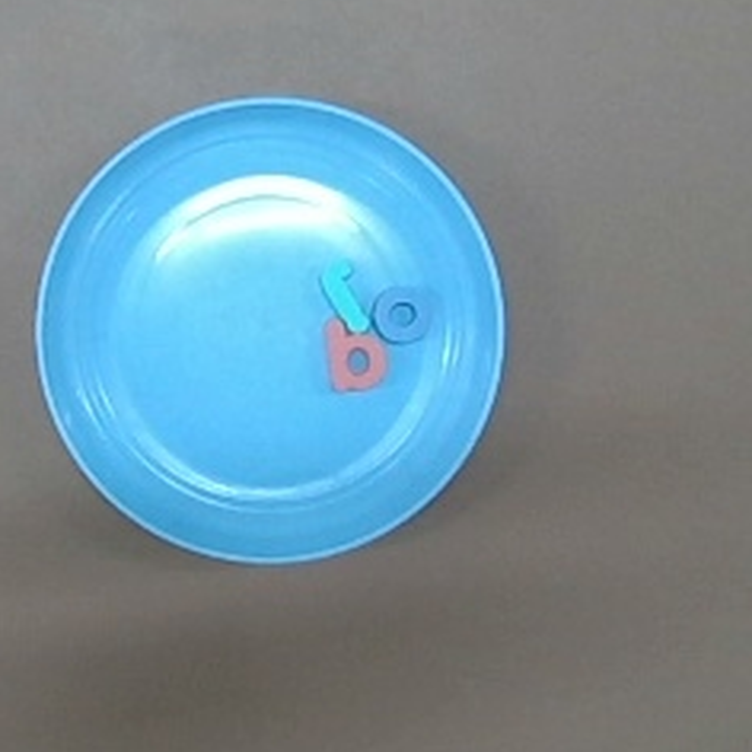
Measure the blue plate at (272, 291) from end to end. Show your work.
Physical span: about 19.7 cm
Edge pixels: (106, 495), (435, 166)
Apparent span = sqrt((435 - 106)^2 + (495 - 166)^2) = 465 px
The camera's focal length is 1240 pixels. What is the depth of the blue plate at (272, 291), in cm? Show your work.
Distance = focal length * physical span / apparent span = 1240 * 19.7 / 465 = 52.5 cm
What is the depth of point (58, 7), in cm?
53.1
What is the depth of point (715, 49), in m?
0.533
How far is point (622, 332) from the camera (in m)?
0.546
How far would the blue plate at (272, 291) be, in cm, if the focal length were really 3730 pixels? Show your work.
Distance = focal length * physical span / apparent span = 3730 * 19.7 / 465 = 158.0 cm
